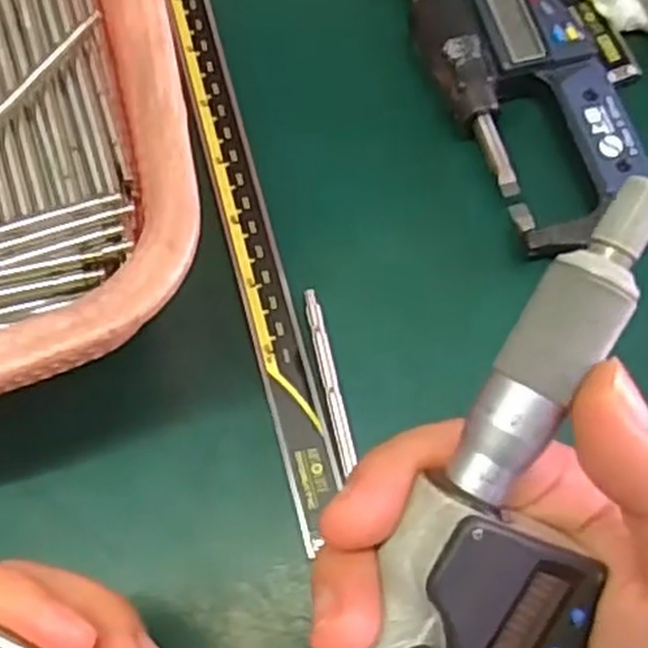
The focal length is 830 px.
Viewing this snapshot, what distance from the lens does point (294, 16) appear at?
1.121 ft

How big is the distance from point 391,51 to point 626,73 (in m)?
0.086

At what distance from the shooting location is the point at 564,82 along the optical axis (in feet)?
1.023

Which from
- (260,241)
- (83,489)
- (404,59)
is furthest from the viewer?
(404,59)

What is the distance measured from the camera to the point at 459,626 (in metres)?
0.162

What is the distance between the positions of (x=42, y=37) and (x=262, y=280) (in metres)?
0.122

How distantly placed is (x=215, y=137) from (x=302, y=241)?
0.050m

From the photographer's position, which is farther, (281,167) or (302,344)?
(281,167)

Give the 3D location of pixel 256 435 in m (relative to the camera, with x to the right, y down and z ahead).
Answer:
(-0.023, 0.038, 0.276)

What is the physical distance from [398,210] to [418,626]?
0.179 metres

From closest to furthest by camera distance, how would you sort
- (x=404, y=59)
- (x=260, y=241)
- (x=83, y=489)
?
(x=83, y=489)
(x=260, y=241)
(x=404, y=59)

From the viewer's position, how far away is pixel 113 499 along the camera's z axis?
27.0 centimetres

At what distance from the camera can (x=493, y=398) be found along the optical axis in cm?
16.6

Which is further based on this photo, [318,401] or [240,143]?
[240,143]

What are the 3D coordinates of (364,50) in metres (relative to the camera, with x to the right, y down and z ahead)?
(0.015, -0.103, 0.334)

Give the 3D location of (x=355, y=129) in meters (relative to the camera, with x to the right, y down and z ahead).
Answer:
(0.011, -0.071, 0.321)

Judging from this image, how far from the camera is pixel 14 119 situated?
0.300m

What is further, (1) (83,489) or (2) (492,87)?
(2) (492,87)

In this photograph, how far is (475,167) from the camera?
0.310 meters

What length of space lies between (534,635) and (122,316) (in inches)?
4.93

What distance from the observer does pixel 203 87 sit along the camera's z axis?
0.323 m

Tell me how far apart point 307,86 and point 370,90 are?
0.078 ft

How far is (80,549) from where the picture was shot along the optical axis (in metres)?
0.265
